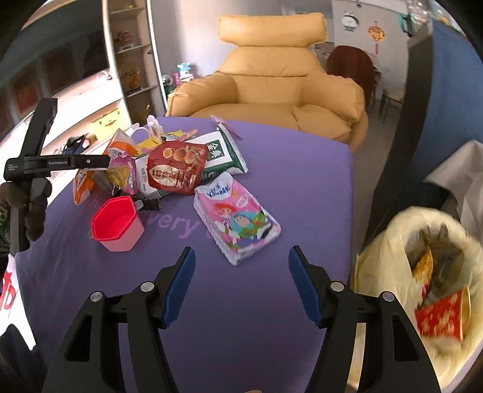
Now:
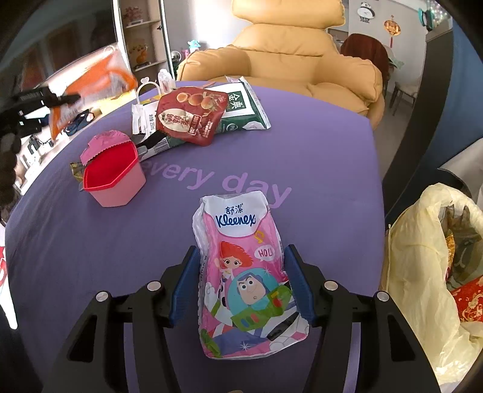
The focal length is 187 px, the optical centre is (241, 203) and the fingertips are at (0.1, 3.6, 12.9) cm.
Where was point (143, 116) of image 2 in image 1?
[136, 169]
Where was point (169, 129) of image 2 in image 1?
[159, 184]
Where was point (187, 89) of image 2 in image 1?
[172, 144]
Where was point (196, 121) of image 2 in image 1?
[181, 175]
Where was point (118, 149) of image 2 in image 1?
[119, 204]
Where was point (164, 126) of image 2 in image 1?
[155, 181]
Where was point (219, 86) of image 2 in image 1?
[200, 137]
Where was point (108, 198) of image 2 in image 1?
[114, 246]
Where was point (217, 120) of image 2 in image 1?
[199, 172]
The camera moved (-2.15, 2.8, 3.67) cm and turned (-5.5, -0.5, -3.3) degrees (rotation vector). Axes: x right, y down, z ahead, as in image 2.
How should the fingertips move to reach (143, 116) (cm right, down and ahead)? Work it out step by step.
Match in image 1: (136, 169)
Lens distortion: too large to triangulate
Estimated depth: about 18.5 cm
Right of the camera: about -11.8 cm
Down from the camera: about -10.4 cm
From the fingertips = (right, down, depth) - fingertips = (-11.8, -10.4, 18.5) - (0.1, 3.6, 12.9) = (-11.9, -14.0, 5.6) cm
Would closing now pinch that exact spot? no
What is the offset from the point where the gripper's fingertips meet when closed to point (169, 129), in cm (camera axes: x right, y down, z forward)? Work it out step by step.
Match in image 1: (159, 184)
Lens distortion: too large to triangulate
Estimated depth: about 18.3 cm
Right of the camera: about -8.0 cm
Down from the camera: about -8.1 cm
From the fingertips = (right, down, depth) - fingertips = (-8.0, -8.1, 18.3) - (0.1, 3.6, 12.9) = (-8.1, -11.7, 5.4) cm
Would closing now pinch that exact spot? no
